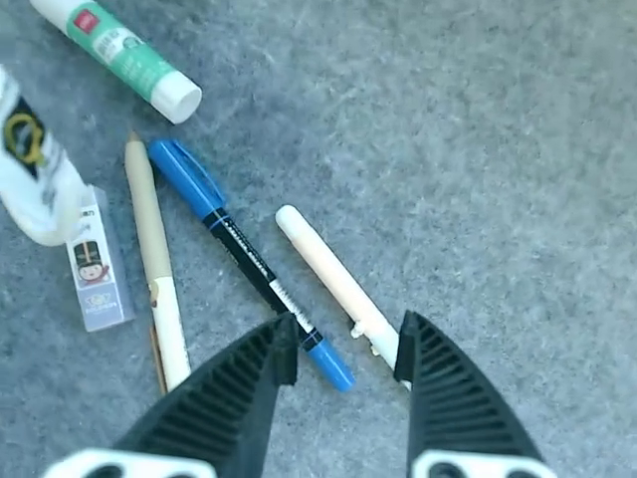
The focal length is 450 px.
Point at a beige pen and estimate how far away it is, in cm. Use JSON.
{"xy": [151, 234], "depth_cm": 19.8}
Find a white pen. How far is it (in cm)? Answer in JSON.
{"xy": [370, 323], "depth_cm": 20.1}
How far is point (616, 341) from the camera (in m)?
0.226
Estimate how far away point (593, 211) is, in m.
0.231
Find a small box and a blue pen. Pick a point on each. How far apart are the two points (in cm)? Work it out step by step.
Small box: pixel (94, 251), depth: about 19.0 cm
Blue pen: pixel (184, 173), depth: about 20.1 cm
Gap in the image plane: about 4.9 cm
Depth gap = 20.1 - 19.0 = 1.1 cm
Total distance = sqrt(gap in the image plane^2 + depth gap^2) = sqrt(4.9^2 + 1.1^2) = 5.0 cm
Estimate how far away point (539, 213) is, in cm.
22.7
